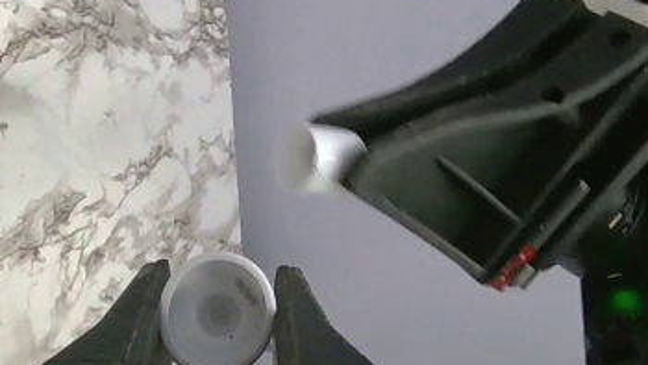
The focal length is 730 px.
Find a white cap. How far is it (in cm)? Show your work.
Position in the image: (217, 299)
Opposite edges: (162, 316), (273, 316)
Apparent span = 273 - 162 = 111 px
Physical span ~ 1.8 cm
Distance = focal length * physical span / apparent span = 730 * 1.8 / 111 = 11.8 cm
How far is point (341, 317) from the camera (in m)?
0.86
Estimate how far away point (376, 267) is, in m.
0.83
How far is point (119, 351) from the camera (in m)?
0.10
